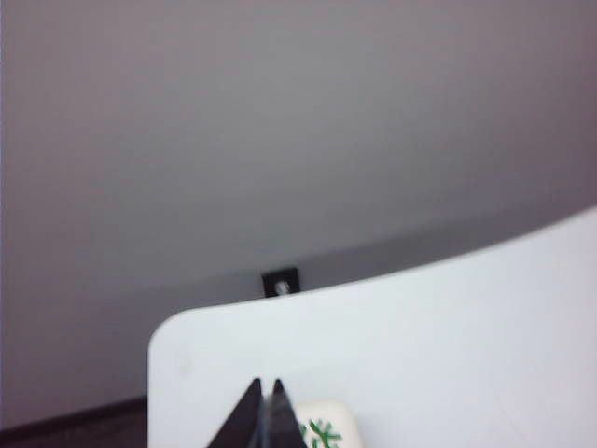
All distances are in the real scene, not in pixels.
Q1. How far is the spot at (266, 224) located from the spot at (296, 235)? A rough figure will do.
A1. 3 inches

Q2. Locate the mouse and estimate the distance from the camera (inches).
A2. No mouse in view

Q3. Compare the spot at (519, 224) with the foam mahjong: which one is closer to the camera?
A3. The foam mahjong

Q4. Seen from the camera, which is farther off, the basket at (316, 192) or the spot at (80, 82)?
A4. No basket in view

